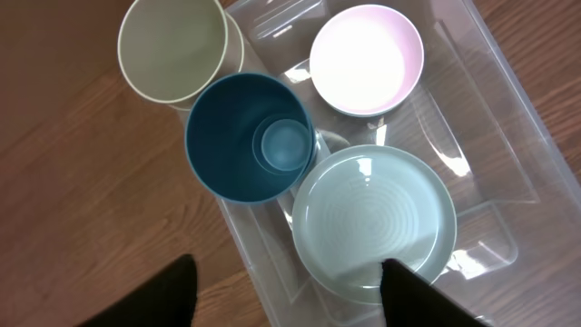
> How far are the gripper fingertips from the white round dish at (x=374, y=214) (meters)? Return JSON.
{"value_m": 0.289}
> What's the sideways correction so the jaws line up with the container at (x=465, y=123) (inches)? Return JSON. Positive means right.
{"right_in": 8.4}
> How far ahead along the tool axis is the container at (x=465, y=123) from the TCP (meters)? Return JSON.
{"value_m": 0.276}
